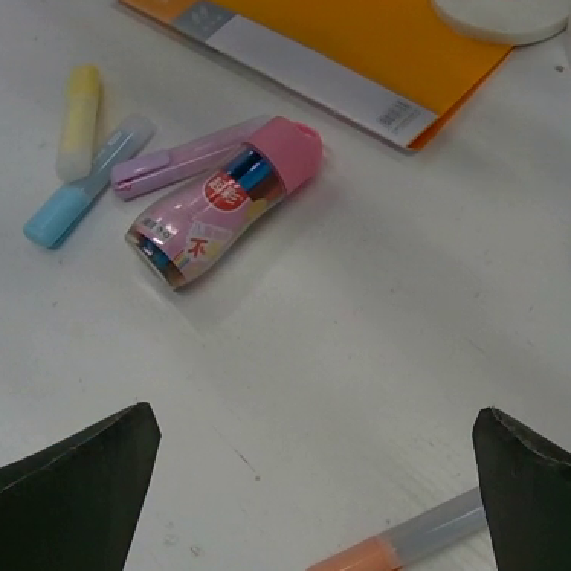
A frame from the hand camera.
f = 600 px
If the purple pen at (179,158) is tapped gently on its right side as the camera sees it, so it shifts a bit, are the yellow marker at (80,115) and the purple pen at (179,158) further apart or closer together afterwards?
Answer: Closer together
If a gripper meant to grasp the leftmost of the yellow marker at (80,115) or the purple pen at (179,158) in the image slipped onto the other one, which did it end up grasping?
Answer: The purple pen
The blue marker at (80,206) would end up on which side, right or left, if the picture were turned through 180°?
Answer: Right
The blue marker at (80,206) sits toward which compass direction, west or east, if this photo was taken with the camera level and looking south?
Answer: East
